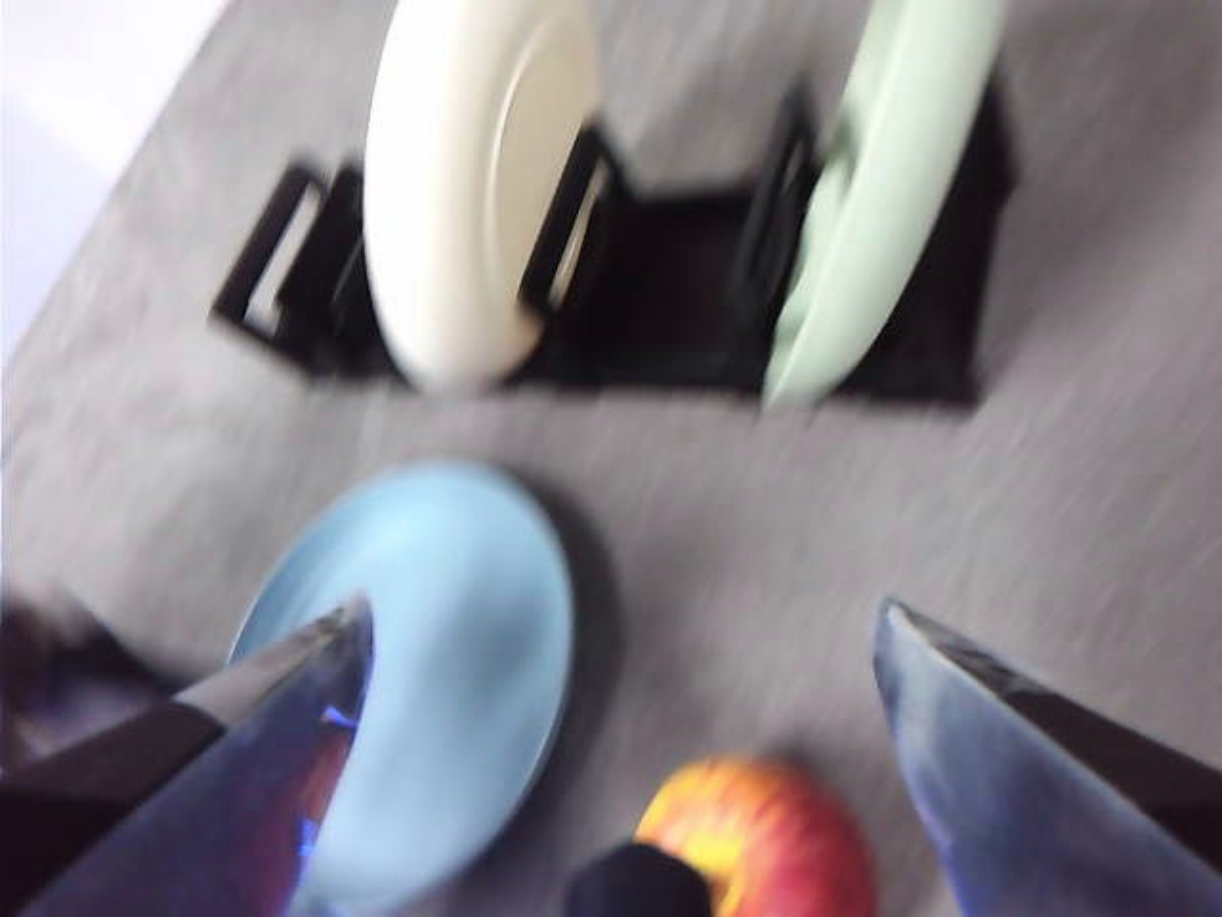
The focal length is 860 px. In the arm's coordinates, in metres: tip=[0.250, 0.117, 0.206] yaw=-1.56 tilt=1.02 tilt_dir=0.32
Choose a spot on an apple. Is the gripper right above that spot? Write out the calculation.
Apple: at (774, 845)
Going straight down, the gripper lands at: (887, 835)
Gap right in the picture: about -0.020 m
Gap up in the picture: about -0.010 m
Picture right, in the arm's axes = (cos(yaw), sin(yaw)) = (cos(-1.56), sin(-1.56)) = (0.011, -1.000)
Picture up, in the arm's axes = (-sin(yaw), cos(yaw)) = (1.000, 0.011)
Move = gap right * picture right + gap up * picture up = -0.020 * (0.011, -1.000) + (-0.010) * (1.000, 0.011) = (-0.010, 0.020) m
Goal = tip + move = (0.250, 0.117) + (-0.010, 0.020) = (0.240, 0.137) m
Length of the move = sqrt((-0.010)^2 + 0.020^2) = 0.022 m
Lined up (within 0.02 m)? 0.022 >= 0.02, so no
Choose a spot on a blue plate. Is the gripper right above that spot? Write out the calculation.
Blue plate: at (455, 558)
Going straight down, the gripper lands at: (887, 835)
Gap right in the picture: about -0.186 m
Gap up in the picture: about 0.136 m
Picture right, in the arm's axes = (cos(yaw), sin(yaw)) = (cos(-1.56), sin(-1.56)) = (0.011, -1.000)
Picture up, in the arm's axes = (-sin(yaw), cos(yaw)) = (1.000, 0.011)
Move = gap right * picture right + gap up * picture up = -0.186 * (0.011, -1.000) + 0.136 * (1.000, 0.011) = (0.134, 0.187) m
Goal = tip + move = (0.250, 0.117) + (0.134, 0.187) = (0.384, 0.304) m
Length of the move = sqrt(0.134^2 + 0.187^2) = 0.230 m
Lined up (within 0.02 m)? 0.230 >= 0.02, so no
